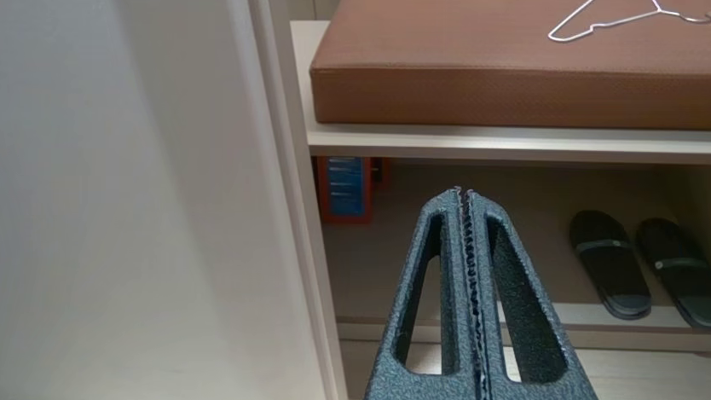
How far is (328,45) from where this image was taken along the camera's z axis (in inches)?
32.58

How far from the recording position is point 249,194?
0.591 meters

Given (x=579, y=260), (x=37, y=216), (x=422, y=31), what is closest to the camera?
(x=37, y=216)

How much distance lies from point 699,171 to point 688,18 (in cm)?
33.9

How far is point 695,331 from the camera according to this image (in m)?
0.912

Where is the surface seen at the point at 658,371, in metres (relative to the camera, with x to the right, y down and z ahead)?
(0.543, 0.307, 0.924)

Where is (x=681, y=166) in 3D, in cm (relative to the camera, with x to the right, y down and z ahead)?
(68.1, -7.2, 110.0)

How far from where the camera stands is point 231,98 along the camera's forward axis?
0.527 metres

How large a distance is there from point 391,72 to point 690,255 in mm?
683

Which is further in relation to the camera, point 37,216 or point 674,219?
point 674,219

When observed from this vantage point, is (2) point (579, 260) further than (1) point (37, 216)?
Yes

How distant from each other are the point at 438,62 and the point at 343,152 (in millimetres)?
179

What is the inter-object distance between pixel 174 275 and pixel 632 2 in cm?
82.9

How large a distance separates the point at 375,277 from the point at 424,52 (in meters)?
0.476

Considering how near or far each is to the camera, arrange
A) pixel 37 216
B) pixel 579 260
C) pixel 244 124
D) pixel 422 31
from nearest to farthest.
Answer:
1. pixel 244 124
2. pixel 37 216
3. pixel 422 31
4. pixel 579 260

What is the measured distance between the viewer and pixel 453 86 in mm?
765

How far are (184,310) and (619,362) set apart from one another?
0.751m

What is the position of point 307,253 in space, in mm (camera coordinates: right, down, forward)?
(-56, 62, 637)

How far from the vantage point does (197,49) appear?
19.83 inches

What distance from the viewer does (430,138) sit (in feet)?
2.550

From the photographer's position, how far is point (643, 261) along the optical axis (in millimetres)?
1035

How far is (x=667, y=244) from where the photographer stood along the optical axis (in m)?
1.016

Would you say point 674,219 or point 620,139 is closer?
point 620,139
